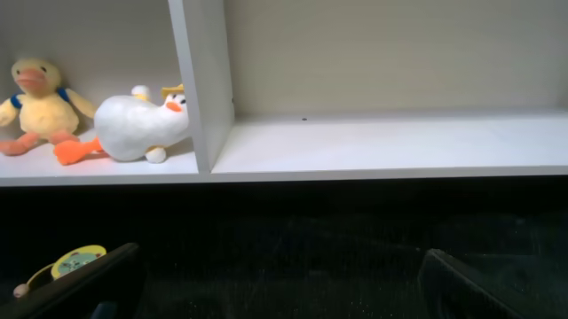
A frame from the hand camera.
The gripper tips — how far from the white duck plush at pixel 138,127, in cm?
29.2

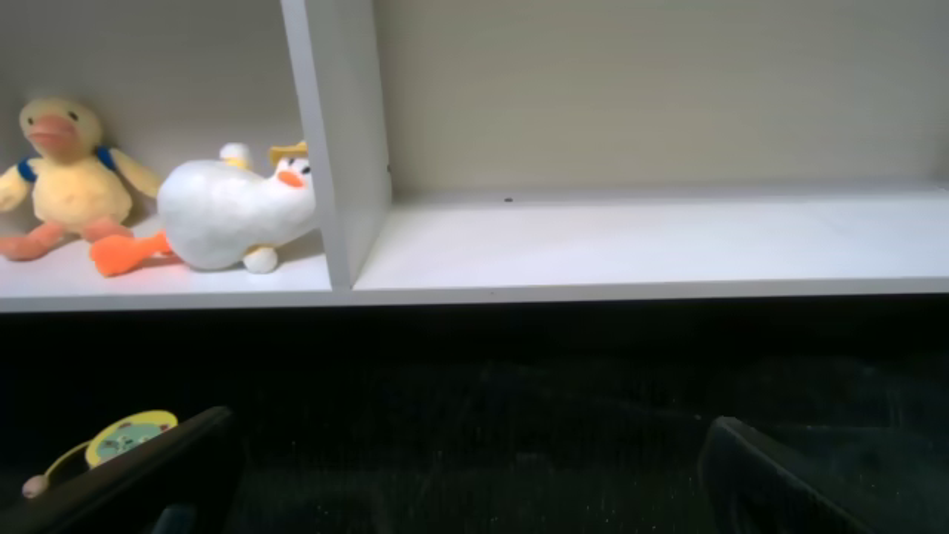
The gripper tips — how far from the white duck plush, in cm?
29.3

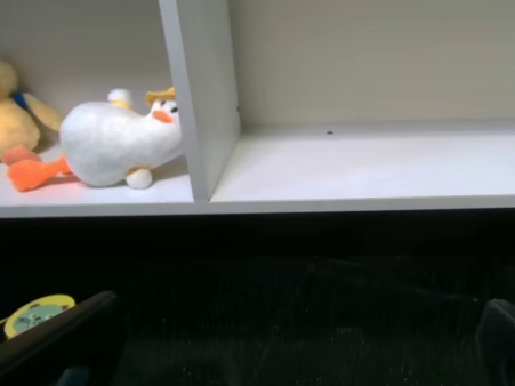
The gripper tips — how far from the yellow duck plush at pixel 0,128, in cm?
43.2

